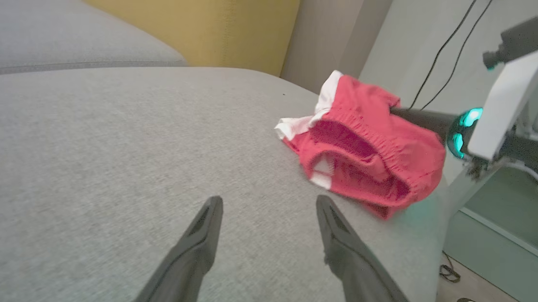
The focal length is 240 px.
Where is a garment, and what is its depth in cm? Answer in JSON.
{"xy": [371, 156], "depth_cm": 21.4}
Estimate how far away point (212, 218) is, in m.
0.091
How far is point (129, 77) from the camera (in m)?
0.292
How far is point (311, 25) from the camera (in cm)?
73.8
